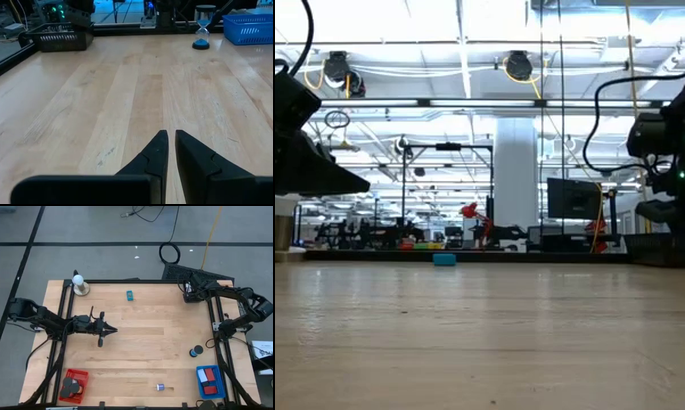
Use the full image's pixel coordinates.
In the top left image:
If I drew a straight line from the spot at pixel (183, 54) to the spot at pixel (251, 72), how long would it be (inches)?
6.3 in
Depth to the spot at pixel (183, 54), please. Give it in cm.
44.2 cm
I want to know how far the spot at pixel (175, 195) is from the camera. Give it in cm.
16.6 cm
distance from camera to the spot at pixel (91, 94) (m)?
0.327 m
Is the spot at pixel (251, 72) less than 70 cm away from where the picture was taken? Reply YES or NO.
YES
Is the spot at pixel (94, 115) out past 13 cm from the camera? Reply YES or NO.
YES
